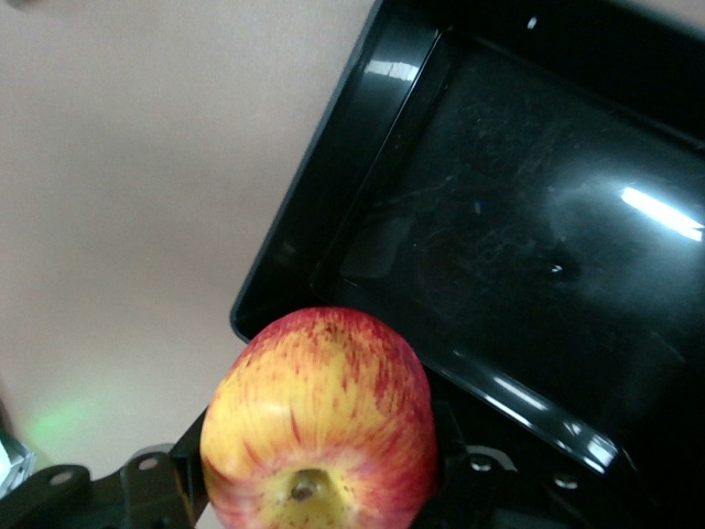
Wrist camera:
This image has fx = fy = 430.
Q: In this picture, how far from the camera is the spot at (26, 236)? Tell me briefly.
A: It's about 443 mm away.
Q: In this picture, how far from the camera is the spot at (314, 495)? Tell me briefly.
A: It's about 115 mm away.
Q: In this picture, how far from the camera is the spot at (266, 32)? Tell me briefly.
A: It's about 329 mm away.
